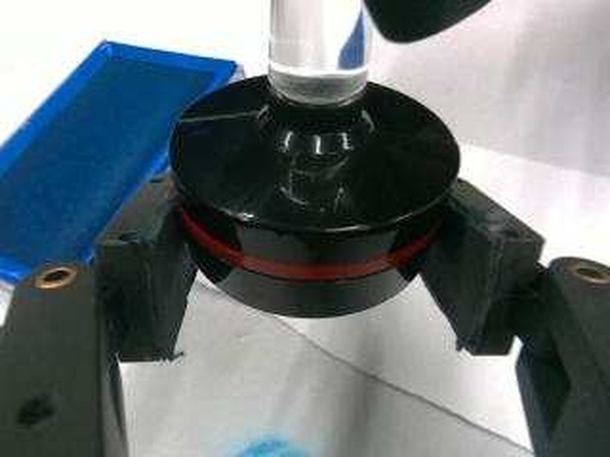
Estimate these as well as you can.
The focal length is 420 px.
<question>How far away does pixel (344, 330) sit from the point where this was shot?</question>
<answer>5.5 in</answer>
<question>Tell me the distance from the viewpoint to pixel (128, 227).</question>
<answer>2.9 in</answer>
<question>Say whether pixel (403, 63) sits closer to the lens than pixel (81, 195) does.</question>
<answer>no</answer>
